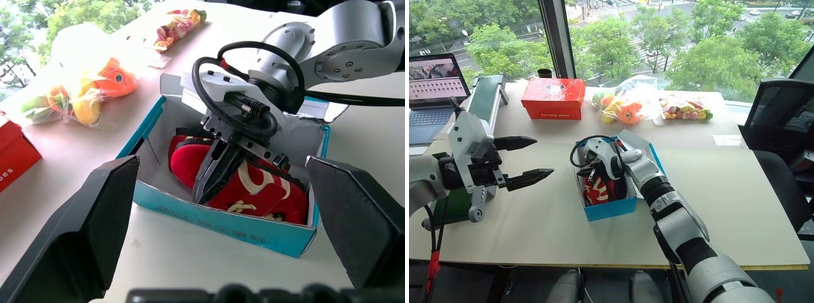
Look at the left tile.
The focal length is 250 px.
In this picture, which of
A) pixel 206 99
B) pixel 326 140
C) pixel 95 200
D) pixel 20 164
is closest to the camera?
pixel 95 200

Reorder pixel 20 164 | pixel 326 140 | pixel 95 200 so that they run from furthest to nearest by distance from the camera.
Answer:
pixel 20 164 > pixel 326 140 > pixel 95 200

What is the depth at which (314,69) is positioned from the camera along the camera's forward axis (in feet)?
0.79

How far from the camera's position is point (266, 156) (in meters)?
0.22

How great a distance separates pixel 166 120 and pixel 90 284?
292mm

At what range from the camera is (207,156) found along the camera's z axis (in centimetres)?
25.0

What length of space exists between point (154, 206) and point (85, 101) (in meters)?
0.23

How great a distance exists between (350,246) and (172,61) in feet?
1.80

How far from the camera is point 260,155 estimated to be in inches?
8.68

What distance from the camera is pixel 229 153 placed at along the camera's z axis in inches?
9.06

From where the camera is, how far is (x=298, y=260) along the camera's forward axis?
27.1cm

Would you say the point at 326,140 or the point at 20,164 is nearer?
the point at 326,140

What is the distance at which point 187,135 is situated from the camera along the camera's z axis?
333mm

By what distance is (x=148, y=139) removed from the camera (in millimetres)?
319

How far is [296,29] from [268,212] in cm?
18.6

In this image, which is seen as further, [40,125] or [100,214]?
[40,125]

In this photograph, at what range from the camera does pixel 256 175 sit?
0.27 metres

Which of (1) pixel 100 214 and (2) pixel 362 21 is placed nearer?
(1) pixel 100 214

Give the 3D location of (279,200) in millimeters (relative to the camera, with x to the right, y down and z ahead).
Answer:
(81, 50, 262)

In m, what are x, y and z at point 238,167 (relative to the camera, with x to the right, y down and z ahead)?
(0.038, 0.016, 0.262)

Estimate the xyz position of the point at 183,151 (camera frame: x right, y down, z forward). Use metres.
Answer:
(-0.021, -0.002, 0.278)

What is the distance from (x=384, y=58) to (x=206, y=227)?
0.821ft

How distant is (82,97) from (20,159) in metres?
0.14
